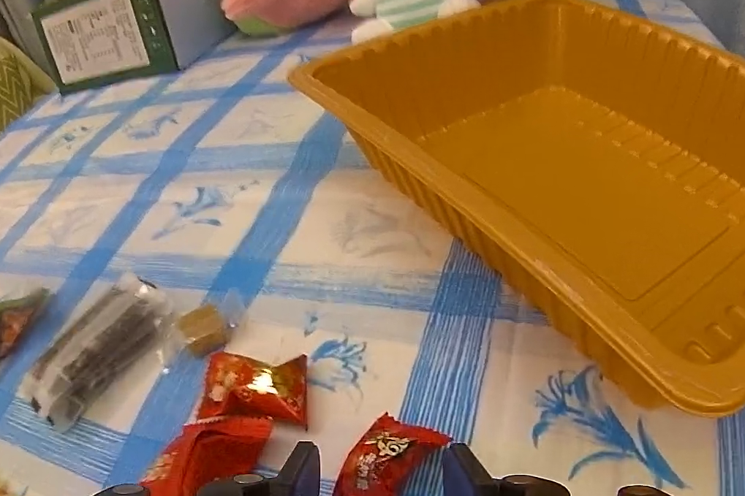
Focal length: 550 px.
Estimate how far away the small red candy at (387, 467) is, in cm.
18.9
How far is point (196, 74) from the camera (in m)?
0.500
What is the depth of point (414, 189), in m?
0.260
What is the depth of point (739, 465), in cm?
16.5
